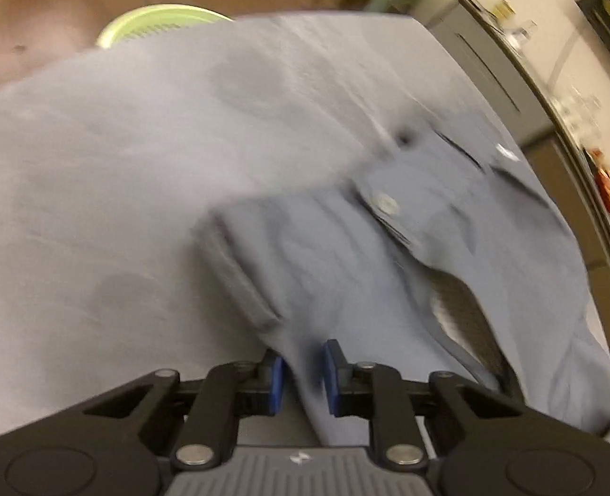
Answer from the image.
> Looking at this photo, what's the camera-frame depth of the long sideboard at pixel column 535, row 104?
1.089 meters
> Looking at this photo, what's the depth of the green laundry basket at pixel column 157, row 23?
0.442 meters
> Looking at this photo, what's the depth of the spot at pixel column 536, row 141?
1.162 meters
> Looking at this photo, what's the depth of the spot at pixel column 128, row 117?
0.173 meters
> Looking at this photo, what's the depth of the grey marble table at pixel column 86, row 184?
0.150 meters
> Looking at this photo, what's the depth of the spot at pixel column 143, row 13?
0.420 meters
